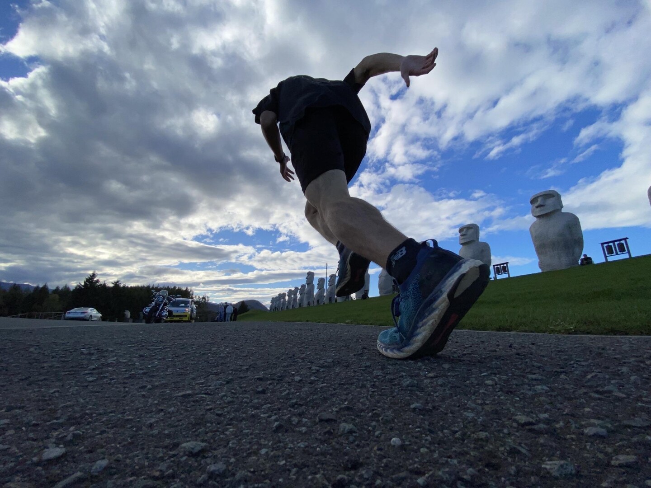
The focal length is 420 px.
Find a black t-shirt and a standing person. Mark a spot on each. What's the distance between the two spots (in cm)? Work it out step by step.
Black t-shirt: pixel (312, 97), depth ≈ 181.8 cm
Standing person: pixel (357, 222), depth ≈ 164.3 cm
Gap in the image plane ≈ 57.7 cm
Depth gap = 181.8 − 164.3 = 17.5 cm
Total distance = √(gap in the image plane² + depth gap²) = √(57.7² + 17.5²) = 60.3 cm
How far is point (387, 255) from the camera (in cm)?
158.3
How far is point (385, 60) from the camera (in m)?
1.959
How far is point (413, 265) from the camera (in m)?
1.527
